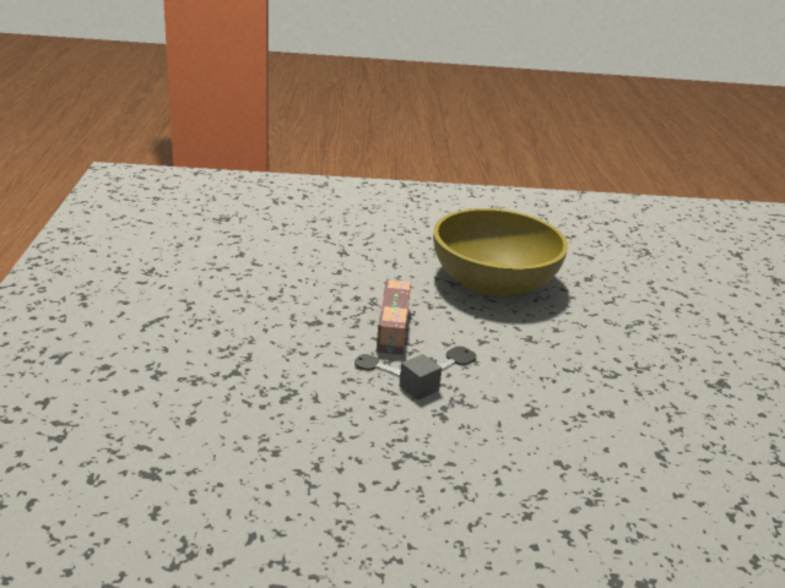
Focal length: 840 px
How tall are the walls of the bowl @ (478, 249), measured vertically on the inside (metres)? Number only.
0.050

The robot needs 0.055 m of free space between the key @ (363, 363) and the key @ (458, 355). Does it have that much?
No.

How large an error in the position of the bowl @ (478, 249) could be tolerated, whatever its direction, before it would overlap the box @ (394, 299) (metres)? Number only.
0.049

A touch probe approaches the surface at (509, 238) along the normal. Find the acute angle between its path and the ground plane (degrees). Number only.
33

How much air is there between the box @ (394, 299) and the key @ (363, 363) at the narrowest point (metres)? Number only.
0.010

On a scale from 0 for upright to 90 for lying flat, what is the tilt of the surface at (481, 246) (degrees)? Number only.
46

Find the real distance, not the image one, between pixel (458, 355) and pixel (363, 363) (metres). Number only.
0.090

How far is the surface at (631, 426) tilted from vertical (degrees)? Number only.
90

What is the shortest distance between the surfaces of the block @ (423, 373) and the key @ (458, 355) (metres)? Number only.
0.019

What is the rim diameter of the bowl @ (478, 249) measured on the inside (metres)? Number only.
0.133

